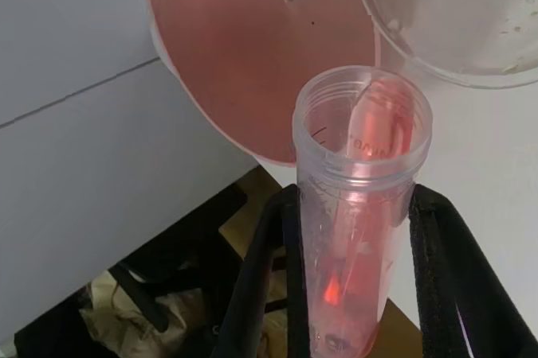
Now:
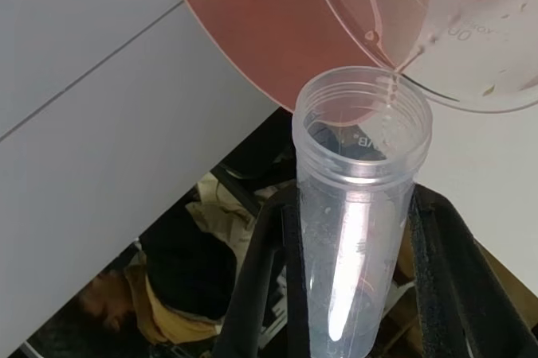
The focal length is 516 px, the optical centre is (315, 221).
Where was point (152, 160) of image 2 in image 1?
[62, 235]
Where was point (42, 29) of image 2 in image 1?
out of view
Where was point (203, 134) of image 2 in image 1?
[120, 218]
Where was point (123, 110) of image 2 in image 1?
[46, 169]
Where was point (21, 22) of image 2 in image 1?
out of view
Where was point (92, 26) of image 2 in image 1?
[40, 67]
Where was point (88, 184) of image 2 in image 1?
out of view
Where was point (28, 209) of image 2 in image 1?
out of view
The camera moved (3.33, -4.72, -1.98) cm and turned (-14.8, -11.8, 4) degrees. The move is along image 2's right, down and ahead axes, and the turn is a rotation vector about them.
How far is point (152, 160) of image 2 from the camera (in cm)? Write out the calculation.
Match in image 1: (62, 235)
Lens distortion: small
Without the rotation = (62, 235) rotated by (14.8, 11.8, -4) degrees = (177, 117)
Parallax in y = 117 - 160 = -43 px
Pixels from centre = 117 - 221 = -104 px
Depth = (focal length × move down - pixels from centre × move ahead) / parallax = (516 × (-4.72) - (-104) × (-1.98)) / (-43) = (-2435.52 - 205.92) / (-43) = -2641.44 / (-43) = 61.4 cm
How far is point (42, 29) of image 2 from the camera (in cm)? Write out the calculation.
Match in image 1: out of view, so can't triangulate
Depth ≈ 33.8 cm
